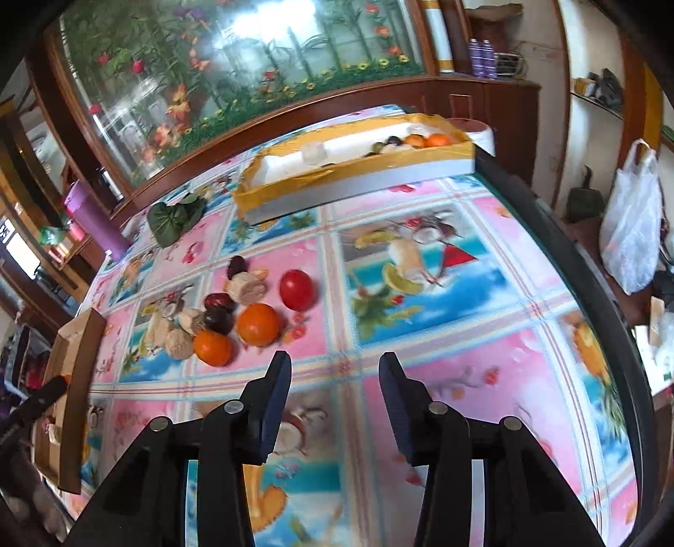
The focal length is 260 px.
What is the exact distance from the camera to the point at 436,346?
0.515ft

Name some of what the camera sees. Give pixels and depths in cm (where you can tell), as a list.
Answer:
- red tomato [297,289]: 19.0 cm
- yellow-rimmed box [350,173]: 25.5 cm
- white plastic bag [632,227]

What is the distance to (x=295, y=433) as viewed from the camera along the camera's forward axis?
0.147 m

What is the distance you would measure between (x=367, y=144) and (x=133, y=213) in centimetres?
152.0

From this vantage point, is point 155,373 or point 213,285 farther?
point 213,285

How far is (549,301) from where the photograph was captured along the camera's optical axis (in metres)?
0.144

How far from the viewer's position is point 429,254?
0.670 feet

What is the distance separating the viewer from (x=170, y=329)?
0.210m

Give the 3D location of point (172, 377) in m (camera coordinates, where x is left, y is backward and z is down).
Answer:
(0.152, -0.202, 0.083)

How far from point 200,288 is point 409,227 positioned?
0.232 meters

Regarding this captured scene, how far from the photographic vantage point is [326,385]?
16.3 centimetres

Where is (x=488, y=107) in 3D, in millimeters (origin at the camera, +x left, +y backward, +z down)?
(-748, -835, -882)

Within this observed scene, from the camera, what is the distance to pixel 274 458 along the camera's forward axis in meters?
0.139

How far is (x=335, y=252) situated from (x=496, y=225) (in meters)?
0.157

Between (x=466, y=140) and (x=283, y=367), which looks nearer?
(x=283, y=367)

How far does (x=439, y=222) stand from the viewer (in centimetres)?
22.3

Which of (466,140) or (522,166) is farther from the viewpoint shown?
(522,166)

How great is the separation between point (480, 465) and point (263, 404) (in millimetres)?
123
